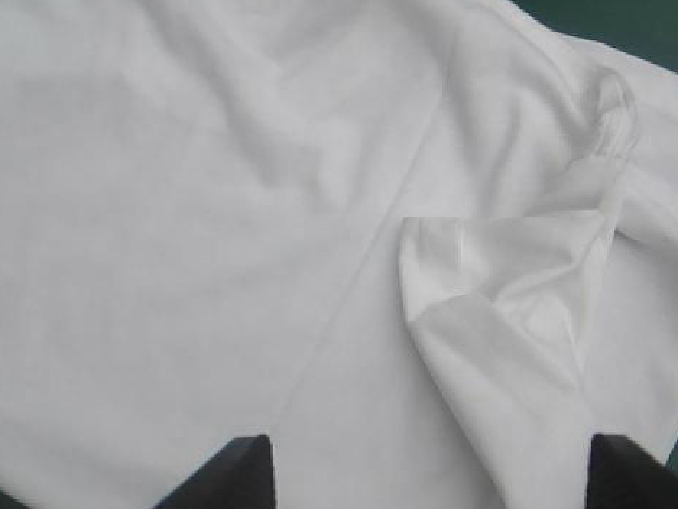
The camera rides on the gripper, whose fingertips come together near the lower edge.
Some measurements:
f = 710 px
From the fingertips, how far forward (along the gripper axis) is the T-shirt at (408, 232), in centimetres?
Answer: 22.6
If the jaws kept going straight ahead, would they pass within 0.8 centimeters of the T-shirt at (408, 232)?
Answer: No
